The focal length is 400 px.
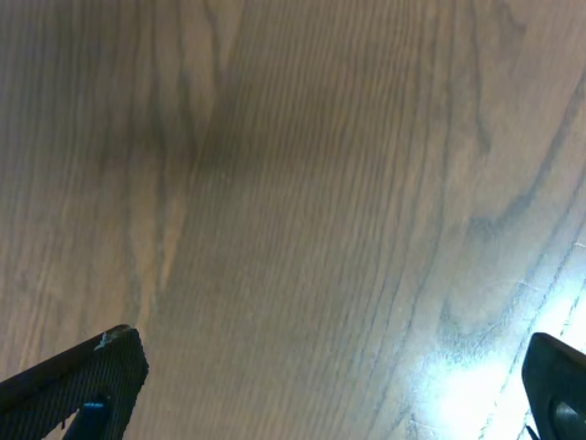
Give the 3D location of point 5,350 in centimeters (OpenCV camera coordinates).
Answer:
(-20.5, 9.3, 30.1)

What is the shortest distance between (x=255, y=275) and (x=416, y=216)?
11.3 cm

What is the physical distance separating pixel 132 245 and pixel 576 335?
0.981ft

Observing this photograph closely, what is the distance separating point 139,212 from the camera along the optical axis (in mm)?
281

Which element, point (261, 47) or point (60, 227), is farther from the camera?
point (60, 227)

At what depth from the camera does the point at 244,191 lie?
0.879 feet

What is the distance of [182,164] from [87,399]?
210mm

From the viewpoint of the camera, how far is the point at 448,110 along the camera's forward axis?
0.244 meters

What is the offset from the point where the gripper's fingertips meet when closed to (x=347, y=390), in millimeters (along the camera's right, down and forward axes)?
(28, 79, 166)

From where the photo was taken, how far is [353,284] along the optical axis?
0.846 ft

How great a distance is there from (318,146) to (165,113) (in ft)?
0.349

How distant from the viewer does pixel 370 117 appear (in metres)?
0.252

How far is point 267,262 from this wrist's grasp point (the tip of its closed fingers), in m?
0.174

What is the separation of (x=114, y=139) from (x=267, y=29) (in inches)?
5.07

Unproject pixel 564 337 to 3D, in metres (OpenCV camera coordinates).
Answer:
(0.173, 0.075, 0.237)

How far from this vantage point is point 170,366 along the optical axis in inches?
11.04

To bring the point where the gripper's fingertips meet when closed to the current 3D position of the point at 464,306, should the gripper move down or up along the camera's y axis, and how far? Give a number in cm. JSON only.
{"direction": "down", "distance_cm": 2.1}

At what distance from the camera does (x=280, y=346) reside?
0.267 meters

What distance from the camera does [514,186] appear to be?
0.784 ft

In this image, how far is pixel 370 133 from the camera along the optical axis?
0.253 meters

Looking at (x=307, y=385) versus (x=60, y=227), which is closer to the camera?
(x=307, y=385)

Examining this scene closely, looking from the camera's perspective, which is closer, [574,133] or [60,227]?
[574,133]

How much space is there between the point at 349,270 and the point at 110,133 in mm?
188

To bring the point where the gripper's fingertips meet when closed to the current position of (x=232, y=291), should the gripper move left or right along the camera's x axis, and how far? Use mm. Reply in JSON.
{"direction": "left", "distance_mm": 48}

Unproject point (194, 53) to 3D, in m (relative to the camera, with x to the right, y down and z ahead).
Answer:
(-0.065, -0.112, 0.271)
